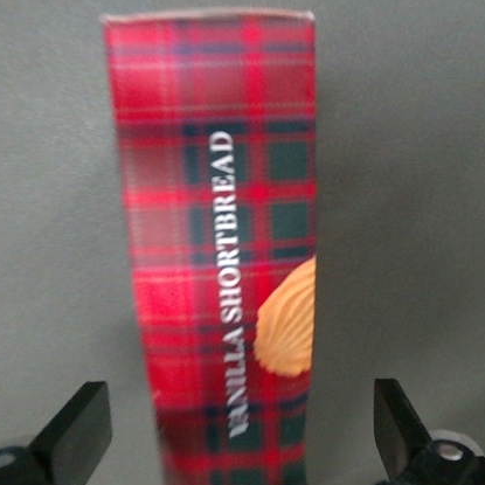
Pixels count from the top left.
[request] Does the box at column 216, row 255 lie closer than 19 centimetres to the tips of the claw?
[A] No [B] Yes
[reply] [B]
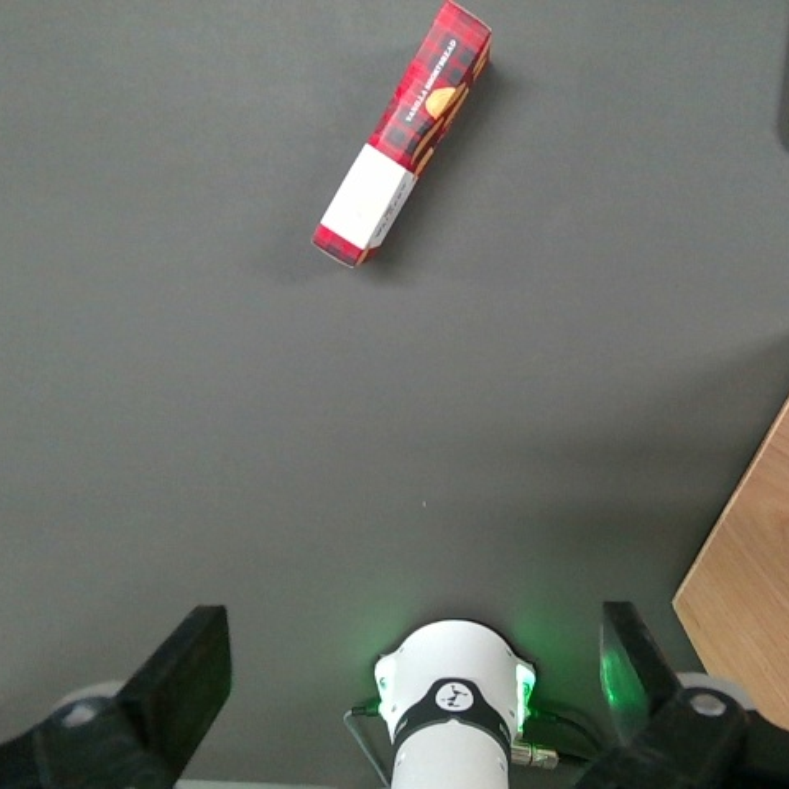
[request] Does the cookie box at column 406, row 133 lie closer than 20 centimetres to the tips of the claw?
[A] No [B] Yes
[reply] [A]
